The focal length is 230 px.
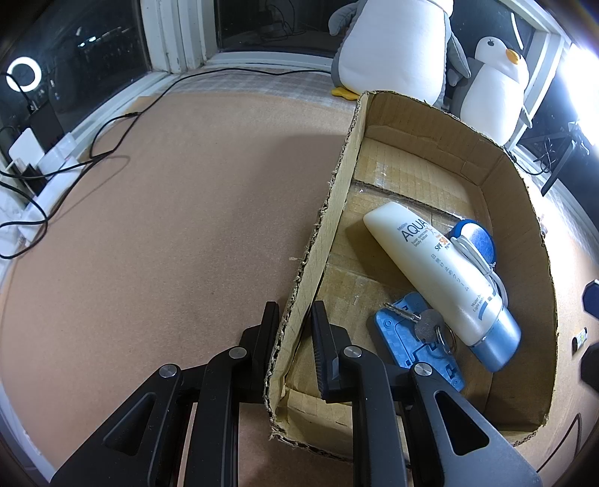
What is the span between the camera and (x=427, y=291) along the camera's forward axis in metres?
0.122

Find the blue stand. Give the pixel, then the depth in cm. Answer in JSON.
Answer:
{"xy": [404, 350], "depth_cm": 11.2}

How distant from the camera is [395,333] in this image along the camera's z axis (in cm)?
11.7

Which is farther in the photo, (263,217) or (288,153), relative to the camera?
(288,153)

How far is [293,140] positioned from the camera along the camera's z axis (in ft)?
0.705

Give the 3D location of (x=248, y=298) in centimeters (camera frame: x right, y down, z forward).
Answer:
(-2.9, 3.0, 13.8)

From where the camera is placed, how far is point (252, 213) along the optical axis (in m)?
0.168

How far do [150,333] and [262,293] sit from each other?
0.081 metres

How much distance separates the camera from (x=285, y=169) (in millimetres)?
193

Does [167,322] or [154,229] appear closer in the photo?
[167,322]

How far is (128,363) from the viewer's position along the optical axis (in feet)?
0.358

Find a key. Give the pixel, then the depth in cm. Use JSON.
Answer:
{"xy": [423, 324], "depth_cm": 11.7}

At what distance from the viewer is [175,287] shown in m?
0.138

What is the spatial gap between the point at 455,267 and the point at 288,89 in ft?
1.065

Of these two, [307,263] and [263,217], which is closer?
[307,263]

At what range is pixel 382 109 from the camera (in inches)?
7.50

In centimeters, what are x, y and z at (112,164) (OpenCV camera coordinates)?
(-21.8, -10.1, 19.8)

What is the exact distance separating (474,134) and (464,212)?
88 millimetres

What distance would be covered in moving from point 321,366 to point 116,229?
0.194 meters
